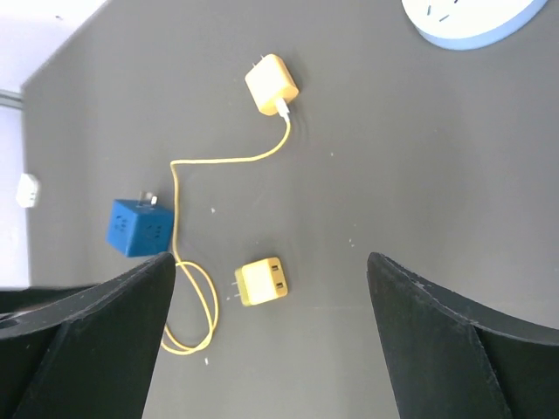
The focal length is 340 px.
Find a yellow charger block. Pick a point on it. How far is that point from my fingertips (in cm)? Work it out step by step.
Where the fingertips would meet: at (270, 259), depth ~ 14.9 cm
Yellow charger block: at (260, 279), depth ~ 34.2 cm
Forward = object depth - fingertip depth = 34.2 - 14.9 = 19.3 cm
Right of the fingertips ~ -1.5 cm
Down from the fingertips ~ 4.7 cm
Total distance = sqrt(forward**2 + right**2 + down**2) = sqrt(19.3**2 + (-1.5)**2 + 4.7**2) = 19.9 cm
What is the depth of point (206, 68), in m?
0.431
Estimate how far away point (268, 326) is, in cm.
36.7
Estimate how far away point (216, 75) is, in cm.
42.0
